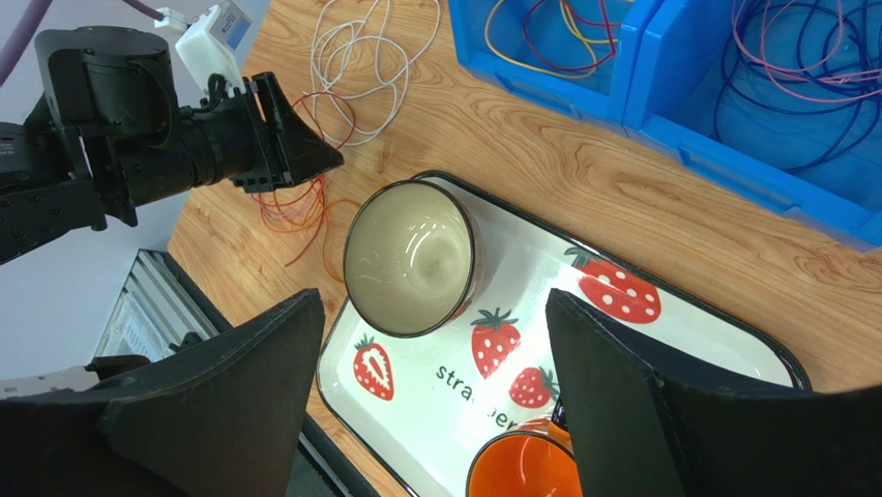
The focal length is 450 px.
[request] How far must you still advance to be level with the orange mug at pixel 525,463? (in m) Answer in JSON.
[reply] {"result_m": 0.008}
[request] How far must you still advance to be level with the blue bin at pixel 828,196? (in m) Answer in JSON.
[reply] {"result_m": 0.092}
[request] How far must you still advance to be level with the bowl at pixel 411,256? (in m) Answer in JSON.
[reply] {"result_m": 0.180}
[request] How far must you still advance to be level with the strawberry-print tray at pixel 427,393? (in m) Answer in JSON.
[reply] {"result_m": 0.076}
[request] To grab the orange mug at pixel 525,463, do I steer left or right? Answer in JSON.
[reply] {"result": "right"}
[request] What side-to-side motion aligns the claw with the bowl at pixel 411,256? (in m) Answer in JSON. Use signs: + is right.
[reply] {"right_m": -0.022}
